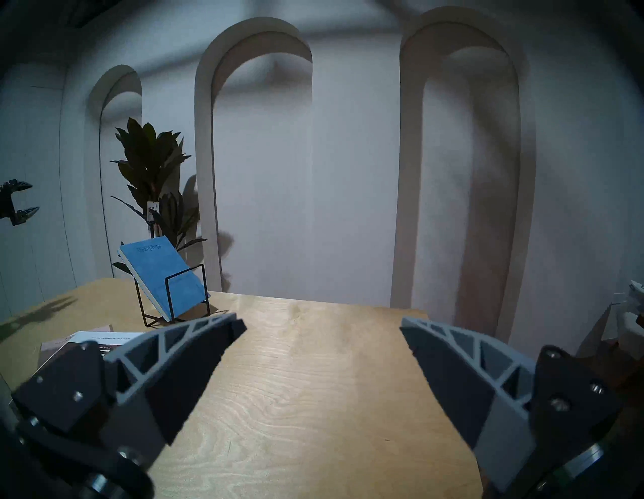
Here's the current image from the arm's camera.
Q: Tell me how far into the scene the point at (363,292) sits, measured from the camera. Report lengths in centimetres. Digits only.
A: 154
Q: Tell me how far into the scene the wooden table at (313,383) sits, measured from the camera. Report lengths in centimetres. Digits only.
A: 40
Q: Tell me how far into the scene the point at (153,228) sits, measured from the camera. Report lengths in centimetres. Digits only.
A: 154
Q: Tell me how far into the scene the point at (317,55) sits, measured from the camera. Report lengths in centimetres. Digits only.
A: 128
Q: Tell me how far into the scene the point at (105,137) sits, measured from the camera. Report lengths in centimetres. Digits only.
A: 188
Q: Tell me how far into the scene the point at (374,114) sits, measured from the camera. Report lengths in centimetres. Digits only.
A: 130
